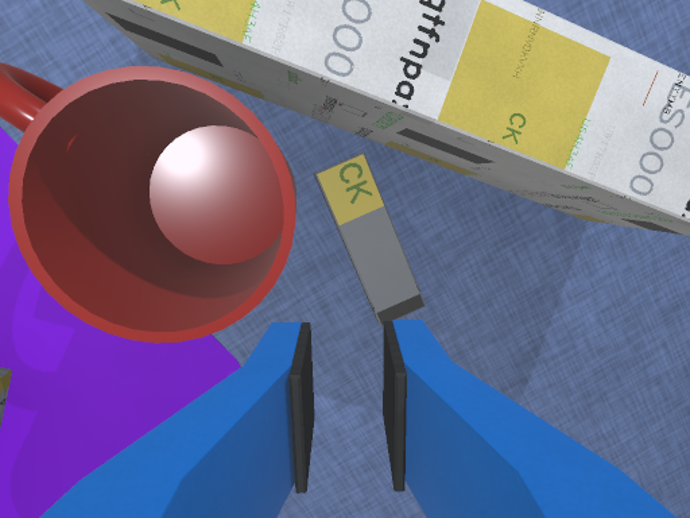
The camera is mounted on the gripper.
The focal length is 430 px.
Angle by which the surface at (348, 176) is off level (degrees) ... 0 deg
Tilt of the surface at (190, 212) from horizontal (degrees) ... 0 deg
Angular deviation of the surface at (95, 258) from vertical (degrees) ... 0 deg
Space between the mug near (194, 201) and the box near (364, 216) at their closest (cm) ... 0.9 cm
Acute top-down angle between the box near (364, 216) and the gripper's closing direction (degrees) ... 68 deg
